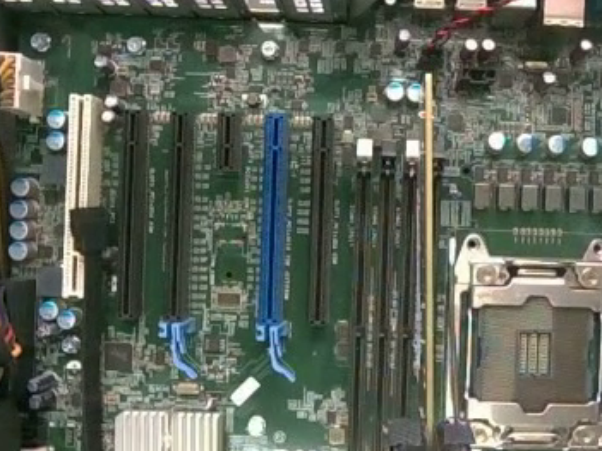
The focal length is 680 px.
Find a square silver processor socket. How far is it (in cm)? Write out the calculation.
Location: (532, 350)
Edges: (530, 449), (538, 259)
Size in the image = sqrt((538 - 530)**2 + (449 - 259)**2) = 190 px
Physical size ~ 8.4 cm
Distance from the camera = focal length * physical size / size in the image = 680 * 8.4 / 190 = 30.1 cm
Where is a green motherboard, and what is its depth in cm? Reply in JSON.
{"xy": [271, 59], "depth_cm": 29.8}
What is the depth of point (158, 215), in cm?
29.8
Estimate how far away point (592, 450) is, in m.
0.300
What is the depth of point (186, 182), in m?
0.294
